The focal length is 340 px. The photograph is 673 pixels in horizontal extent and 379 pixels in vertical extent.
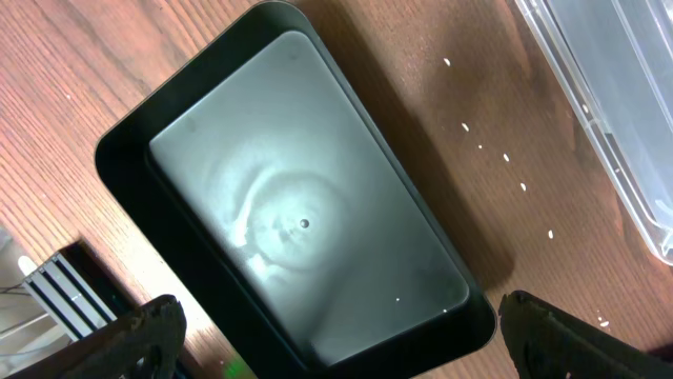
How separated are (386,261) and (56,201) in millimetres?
300

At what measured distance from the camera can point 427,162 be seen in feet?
0.827

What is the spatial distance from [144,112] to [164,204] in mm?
80

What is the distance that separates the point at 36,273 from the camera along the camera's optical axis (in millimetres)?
308

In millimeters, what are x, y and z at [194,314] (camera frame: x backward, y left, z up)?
(-317, 136, -116)

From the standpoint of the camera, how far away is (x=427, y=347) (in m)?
0.268

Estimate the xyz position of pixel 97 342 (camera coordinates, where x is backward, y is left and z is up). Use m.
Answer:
(-0.068, 0.049, -0.031)

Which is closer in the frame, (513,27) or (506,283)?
(513,27)

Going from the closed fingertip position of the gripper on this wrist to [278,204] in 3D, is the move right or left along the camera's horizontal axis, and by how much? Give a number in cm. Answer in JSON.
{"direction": "left", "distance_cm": 4.8}

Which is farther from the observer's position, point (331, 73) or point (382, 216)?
point (382, 216)

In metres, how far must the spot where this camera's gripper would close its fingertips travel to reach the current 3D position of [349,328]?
0.217

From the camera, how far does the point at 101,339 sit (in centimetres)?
6.9

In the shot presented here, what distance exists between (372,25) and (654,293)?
287 mm

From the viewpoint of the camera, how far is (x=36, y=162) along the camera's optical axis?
29.9 cm

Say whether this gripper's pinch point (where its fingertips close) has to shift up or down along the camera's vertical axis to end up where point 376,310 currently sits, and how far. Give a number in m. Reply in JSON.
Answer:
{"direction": "down", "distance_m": 0.066}

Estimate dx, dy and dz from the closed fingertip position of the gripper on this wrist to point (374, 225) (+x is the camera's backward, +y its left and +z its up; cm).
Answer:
(-17.1, -2.9, 0.6)

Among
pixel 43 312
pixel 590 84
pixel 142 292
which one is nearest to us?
pixel 590 84

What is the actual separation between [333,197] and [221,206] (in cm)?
9.5

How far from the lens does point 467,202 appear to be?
10.07 inches

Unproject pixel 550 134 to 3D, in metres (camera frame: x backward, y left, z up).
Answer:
(-0.236, -0.147, 0.039)

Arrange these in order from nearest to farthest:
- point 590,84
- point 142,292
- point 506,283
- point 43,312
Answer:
point 590,84, point 506,283, point 142,292, point 43,312

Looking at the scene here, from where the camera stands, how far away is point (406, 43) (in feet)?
0.766

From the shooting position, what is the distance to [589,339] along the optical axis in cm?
6.4

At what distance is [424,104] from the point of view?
0.242 metres

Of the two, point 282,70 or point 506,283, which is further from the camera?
point 506,283

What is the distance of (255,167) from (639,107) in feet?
0.883

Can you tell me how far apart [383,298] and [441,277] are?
50 millimetres
